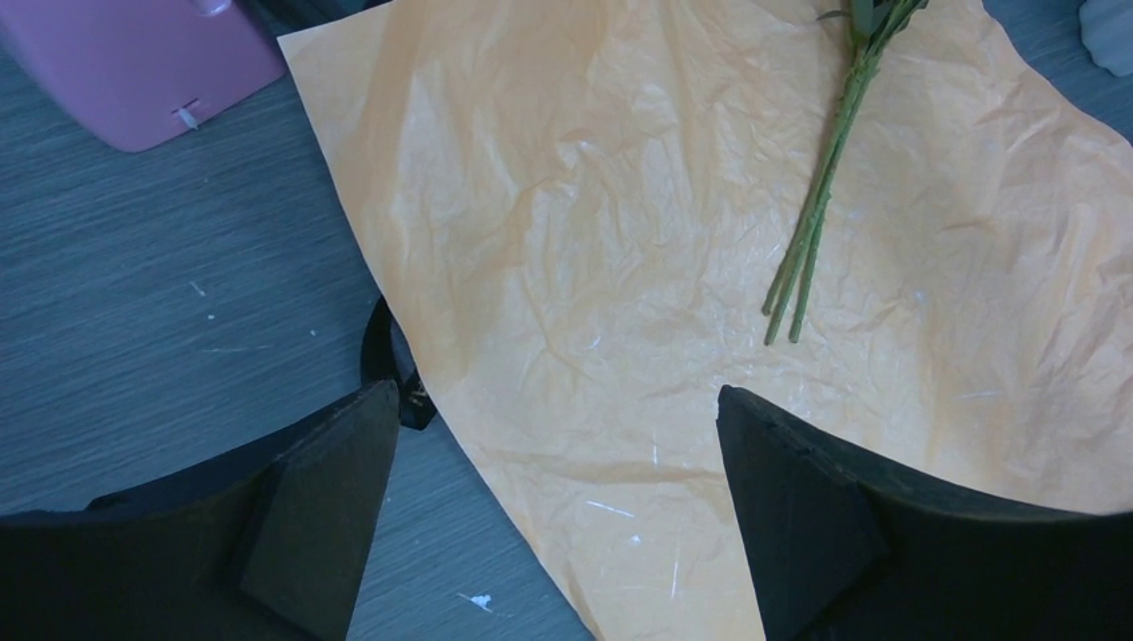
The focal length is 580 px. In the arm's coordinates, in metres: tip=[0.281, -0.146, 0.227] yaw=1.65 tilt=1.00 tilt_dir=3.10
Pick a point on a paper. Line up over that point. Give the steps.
Paper: at (568, 140)
Going straight down, the gripper lands at: (495, 391)
Gap right in the picture ≈ 0.037 m
Gap up in the picture ≈ 0.143 m
Picture right, in the arm's axes = (cos(yaw), sin(yaw)) = (cos(1.65), sin(1.65)) = (-0.079, 0.997)
Picture up, in the arm's axes = (-sin(yaw), cos(yaw)) = (-0.997, -0.079)
Move = gap right · picture right + gap up · picture up = 0.037 · (-0.079, 0.997) + 0.143 · (-0.997, -0.079) = (-0.145, 0.026) m
New position = tip + move = (0.281, -0.146) + (-0.145, 0.026) = (0.136, -0.120) m
Length of the move = √((-0.145)² + 0.026²) = 0.147 m
Lined up before the move (within 0.02 m)? 0.147 ≥ 0.02, so no
